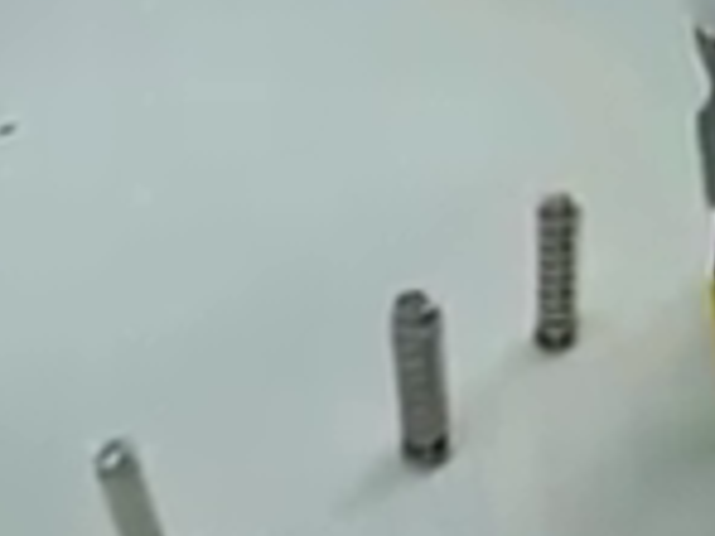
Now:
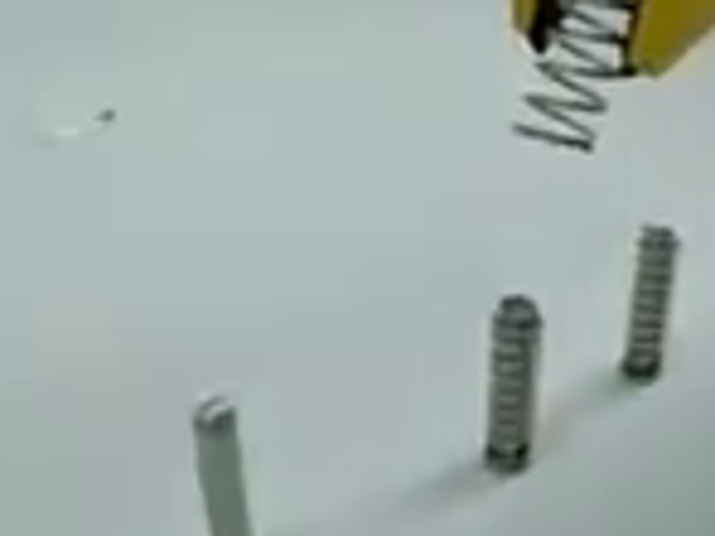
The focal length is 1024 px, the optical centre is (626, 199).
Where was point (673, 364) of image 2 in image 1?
[588, 332]
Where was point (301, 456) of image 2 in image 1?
[224, 473]
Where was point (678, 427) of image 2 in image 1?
[599, 398]
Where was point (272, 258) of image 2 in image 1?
[181, 265]
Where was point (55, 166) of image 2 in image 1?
out of view
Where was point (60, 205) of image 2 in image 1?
out of view
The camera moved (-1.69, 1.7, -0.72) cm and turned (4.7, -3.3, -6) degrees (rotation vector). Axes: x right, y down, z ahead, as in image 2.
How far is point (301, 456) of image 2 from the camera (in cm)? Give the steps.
In image 1: (224, 473)
Lens distortion: too large to triangulate
Depth by eye ≈ 30.6 cm
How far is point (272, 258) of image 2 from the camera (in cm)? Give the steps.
In image 1: (181, 265)
Lens distortion: too large to triangulate
Depth by eye ≈ 41.5 cm
